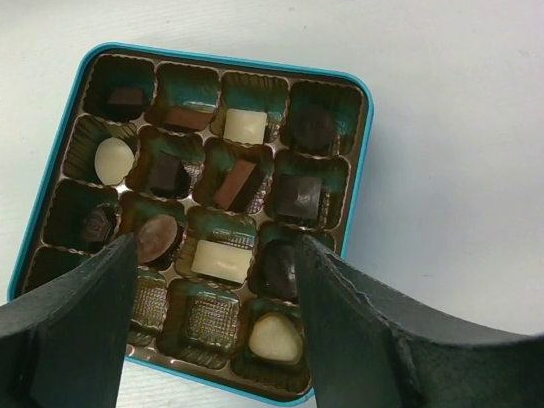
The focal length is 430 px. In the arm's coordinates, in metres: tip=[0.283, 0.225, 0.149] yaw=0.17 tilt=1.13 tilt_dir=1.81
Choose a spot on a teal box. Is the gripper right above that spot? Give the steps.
Teal box: at (198, 310)
Going straight down, the gripper lands at: (244, 267)
Offset right in the image ≈ -0.031 m
Offset up in the image ≈ -0.025 m
Image right, in the arm's axes = (cos(yaw), sin(yaw)) = (cos(0.17), sin(0.17)) = (0.986, 0.169)
Image up, in the arm's axes = (-sin(yaw), cos(yaw)) = (-0.169, 0.986)
Move = offset right × image right + offset up × image up = -0.031 × (0.986, 0.169) + (-0.025) × (-0.169, 0.986) = (-0.026, -0.030) m
New position = tip + move = (0.283, 0.225) + (-0.026, -0.030) = (0.257, 0.195) m
Distance to move = √((-0.026)² + (-0.030)²) = 0.040 m
Lined up (within 0.02 m)? 0.040 ≥ 0.02, so no
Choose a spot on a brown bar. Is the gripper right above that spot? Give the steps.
Brown bar: at (240, 185)
Going straight down, the gripper lands at: (244, 267)
Offset right in the image ≈ -0.002 m
Offset up in the image ≈ 0.050 m
Image right, in the arm's axes = (cos(yaw), sin(yaw)) = (cos(0.17), sin(0.17)) = (0.986, 0.169)
Image up, in the arm's axes = (-sin(yaw), cos(yaw)) = (-0.169, 0.986)
Move = offset right × image right + offset up × image up = -0.002 × (0.986, 0.169) + 0.050 × (-0.169, 0.986) = (-0.010, 0.049) m
New position = tip + move = (0.283, 0.225) + (-0.010, 0.049) = (0.273, 0.274) m
Distance to move = √((-0.010)² + 0.049²) = 0.050 m
Lined up (within 0.02 m)? 0.050 ≥ 0.02, so no
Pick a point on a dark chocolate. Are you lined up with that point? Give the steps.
Dark chocolate: at (299, 188)
Going straight down, the gripper lands at: (244, 267)
Offset right in the image ≈ 0.034 m
Offset up in the image ≈ 0.045 m
Image right, in the arm's axes = (cos(yaw), sin(yaw)) = (cos(0.17), sin(0.17)) = (0.986, 0.169)
Image up, in the arm's axes = (-sin(yaw), cos(yaw)) = (-0.169, 0.986)
Move = offset right × image right + offset up × image up = 0.034 × (0.986, 0.169) + 0.045 × (-0.169, 0.986) = (0.026, 0.050) m
New position = tip + move = (0.283, 0.225) + (0.026, 0.050) = (0.309, 0.275) m
Distance to move = √(0.026² + 0.050²) = 0.056 m
Lined up (within 0.02 m)? 0.056 ≥ 0.02, so no
